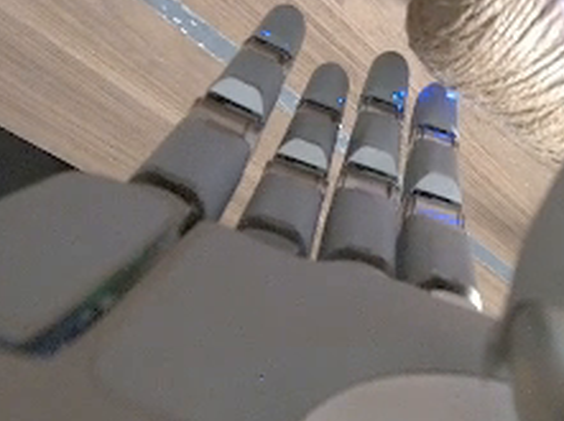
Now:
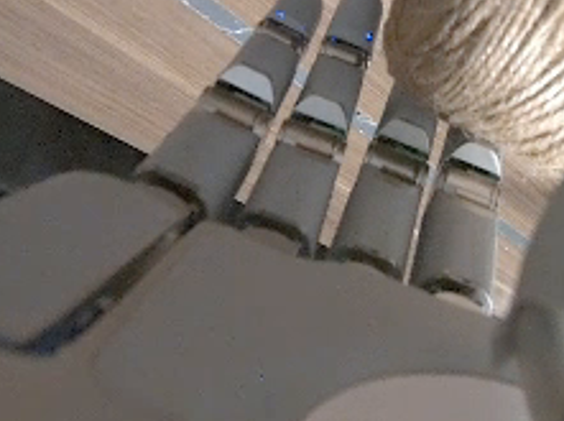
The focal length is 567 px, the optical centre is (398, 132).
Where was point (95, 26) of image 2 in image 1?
[111, 74]
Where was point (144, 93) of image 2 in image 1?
[150, 140]
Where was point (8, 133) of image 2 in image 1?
[16, 186]
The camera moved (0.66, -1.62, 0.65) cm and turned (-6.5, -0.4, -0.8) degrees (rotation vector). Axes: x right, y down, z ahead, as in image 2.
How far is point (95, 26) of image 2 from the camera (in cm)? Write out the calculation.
Same point in image 1: (111, 74)
Lens distortion: small, but non-square pixels can throw off triangulation
Estimated depth ≈ 32.2 cm
